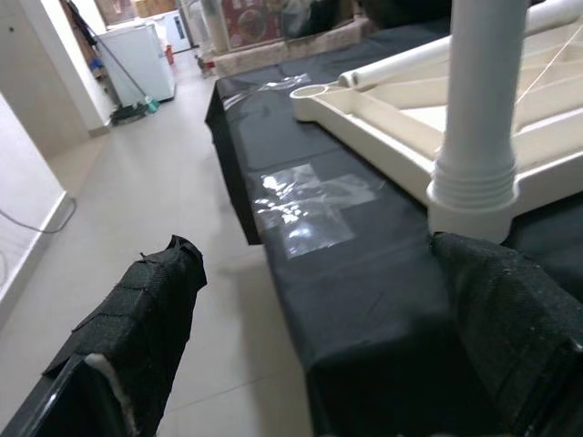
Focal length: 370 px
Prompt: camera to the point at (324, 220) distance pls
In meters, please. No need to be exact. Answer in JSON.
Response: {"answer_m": 0.33}

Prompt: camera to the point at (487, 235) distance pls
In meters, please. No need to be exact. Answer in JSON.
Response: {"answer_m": 0.25}

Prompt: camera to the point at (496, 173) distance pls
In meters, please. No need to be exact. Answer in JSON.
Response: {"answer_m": 0.22}

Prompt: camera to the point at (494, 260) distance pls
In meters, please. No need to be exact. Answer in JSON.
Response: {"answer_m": 0.08}

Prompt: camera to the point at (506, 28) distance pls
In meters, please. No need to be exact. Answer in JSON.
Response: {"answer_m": 0.18}

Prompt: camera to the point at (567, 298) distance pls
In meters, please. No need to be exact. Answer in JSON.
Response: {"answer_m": 0.06}

